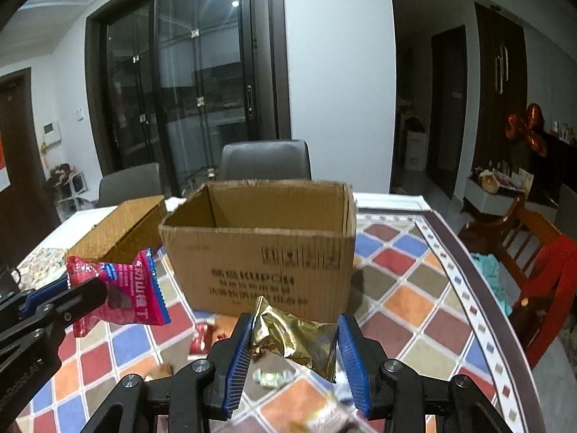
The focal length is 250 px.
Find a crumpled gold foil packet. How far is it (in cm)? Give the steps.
Pixel: (293, 337)
Edge pixels: (254, 325), (336, 353)
Size in pixels = √((336 - 254)² + (353 - 325)²) = 87 px
Real size ≈ 4.1 cm
Depth = focal length · real size / size in pixels = 250 · 4.1 / 87 = 11.8 cm
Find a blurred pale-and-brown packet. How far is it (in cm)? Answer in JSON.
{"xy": [325, 425], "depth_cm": 19.5}
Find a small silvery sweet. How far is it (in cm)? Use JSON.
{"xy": [271, 377], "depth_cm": 26.1}
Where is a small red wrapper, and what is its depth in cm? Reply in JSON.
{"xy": [203, 339], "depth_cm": 29.7}
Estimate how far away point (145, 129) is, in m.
1.443
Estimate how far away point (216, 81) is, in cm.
121.9
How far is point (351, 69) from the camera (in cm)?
104.2
